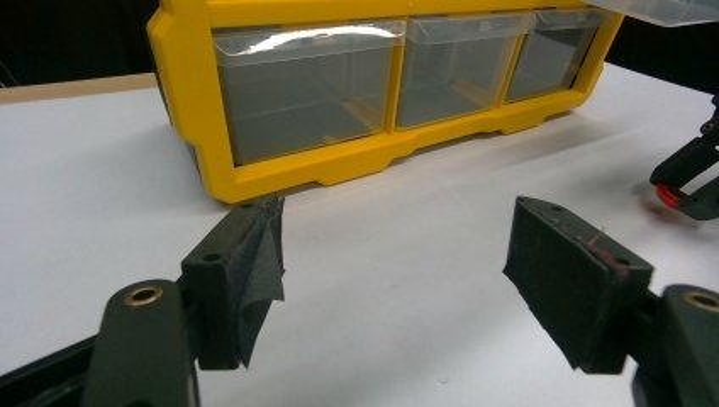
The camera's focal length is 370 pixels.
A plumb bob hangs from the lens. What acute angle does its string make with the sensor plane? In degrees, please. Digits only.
38
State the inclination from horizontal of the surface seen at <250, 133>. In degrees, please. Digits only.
88
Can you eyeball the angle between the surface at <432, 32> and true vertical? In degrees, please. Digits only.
19
